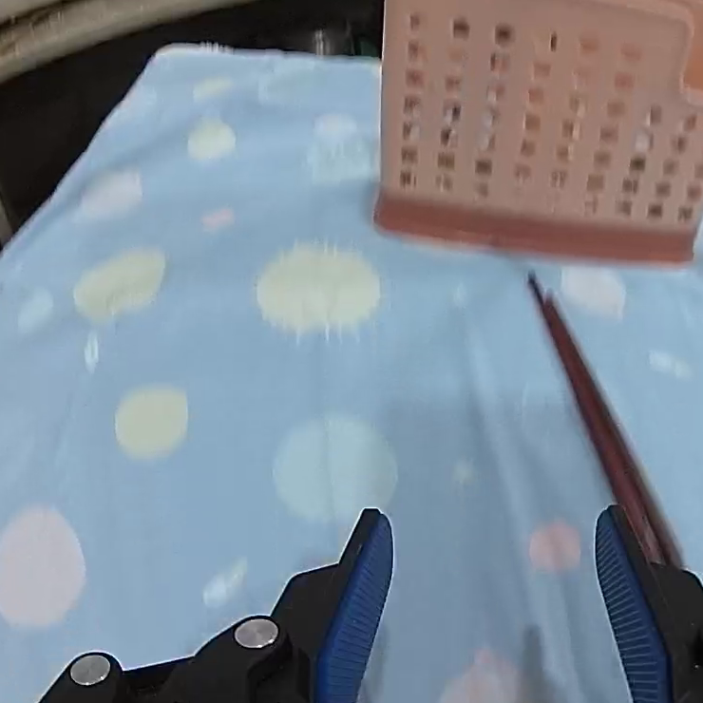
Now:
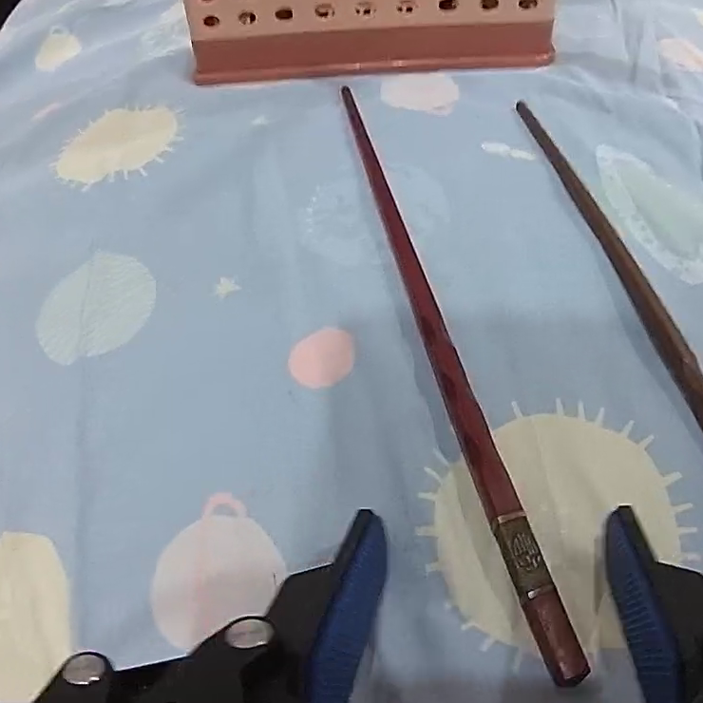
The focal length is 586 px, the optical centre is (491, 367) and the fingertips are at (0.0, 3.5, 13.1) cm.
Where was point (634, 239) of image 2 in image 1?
out of view
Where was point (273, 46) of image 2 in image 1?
[461, 213]
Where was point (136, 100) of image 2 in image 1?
[323, 236]
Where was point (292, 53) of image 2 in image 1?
[477, 223]
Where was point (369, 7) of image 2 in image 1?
[558, 199]
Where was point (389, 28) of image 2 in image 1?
[571, 221]
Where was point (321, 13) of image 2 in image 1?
[514, 197]
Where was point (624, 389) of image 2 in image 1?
out of view
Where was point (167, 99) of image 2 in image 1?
[356, 244]
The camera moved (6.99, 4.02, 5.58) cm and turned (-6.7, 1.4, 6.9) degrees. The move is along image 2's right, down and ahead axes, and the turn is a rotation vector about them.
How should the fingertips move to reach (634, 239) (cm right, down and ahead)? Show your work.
Same point in image 1: out of view, so can't triangulate
Depth by eye ≈ 19.2 cm
Right of the camera ≈ 4.9 cm
Down from the camera ≈ -4.4 cm
Offset = (right, down, depth) - fingertips = (4.9, -4.4, 19.2) - (0.0, 3.5, 13.1) = (4.9, -7.9, 6.1) cm
Between the fingers? no
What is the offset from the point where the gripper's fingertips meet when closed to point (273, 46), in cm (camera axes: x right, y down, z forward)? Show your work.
Same point in image 1: (461, 213)
Lens distortion: too large to triangulate
Depth by eye ≈ 23.4 cm
Right of the camera ≈ -10.4 cm
Down from the camera ≈ -15.3 cm
Offset = (right, down, depth) - fingertips = (-10.4, -15.3, 23.4) - (0.0, 3.5, 13.1) = (-10.4, -18.8, 10.3) cm
Between the fingers? no
